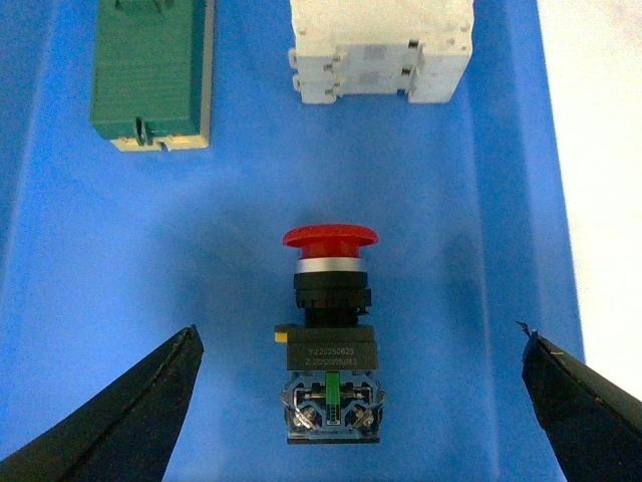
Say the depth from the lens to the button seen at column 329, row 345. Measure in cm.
14.1 centimetres
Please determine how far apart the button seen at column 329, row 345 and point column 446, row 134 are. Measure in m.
0.117 metres
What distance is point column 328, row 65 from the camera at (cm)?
17.3 centimetres
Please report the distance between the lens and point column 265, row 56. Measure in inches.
7.9 inches
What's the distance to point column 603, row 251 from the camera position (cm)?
17.8 centimetres
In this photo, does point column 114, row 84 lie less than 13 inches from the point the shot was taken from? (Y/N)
Y
